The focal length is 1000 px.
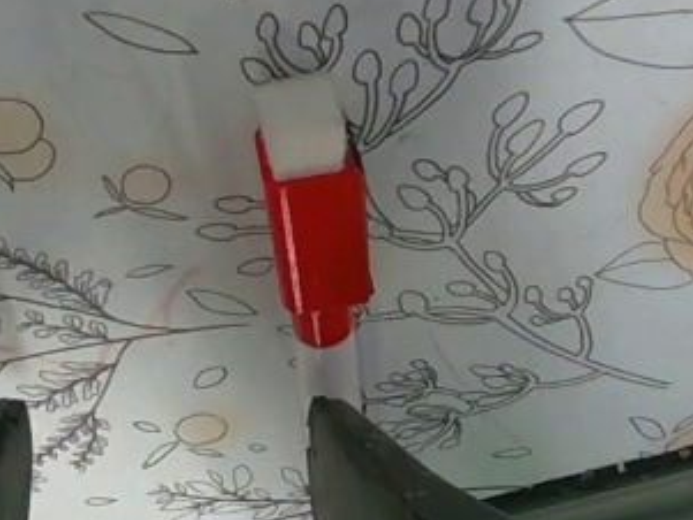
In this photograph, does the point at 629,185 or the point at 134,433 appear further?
the point at 134,433

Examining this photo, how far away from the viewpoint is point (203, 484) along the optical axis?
182 mm

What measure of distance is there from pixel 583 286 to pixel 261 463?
6.4 centimetres

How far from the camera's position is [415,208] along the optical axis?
14.4 centimetres

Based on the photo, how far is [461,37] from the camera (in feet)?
0.41

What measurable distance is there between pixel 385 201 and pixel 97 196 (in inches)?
1.57

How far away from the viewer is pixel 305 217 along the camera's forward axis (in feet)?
0.41

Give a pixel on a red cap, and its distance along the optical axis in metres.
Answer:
(314, 245), 0.128 metres

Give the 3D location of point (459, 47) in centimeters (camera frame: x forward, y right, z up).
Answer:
(12.7, 1.3, 2.6)

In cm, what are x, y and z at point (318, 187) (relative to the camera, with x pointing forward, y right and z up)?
(12.2, -0.4, 0.9)

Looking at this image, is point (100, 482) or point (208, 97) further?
point (100, 482)

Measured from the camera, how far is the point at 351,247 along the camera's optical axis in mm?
129

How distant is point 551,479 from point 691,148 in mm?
79

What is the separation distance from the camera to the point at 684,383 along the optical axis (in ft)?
0.60

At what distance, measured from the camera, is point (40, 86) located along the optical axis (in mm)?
119

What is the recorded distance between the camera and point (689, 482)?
0.21 m

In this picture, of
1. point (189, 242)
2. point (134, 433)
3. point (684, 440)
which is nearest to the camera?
point (189, 242)

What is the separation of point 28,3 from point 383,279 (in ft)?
0.22
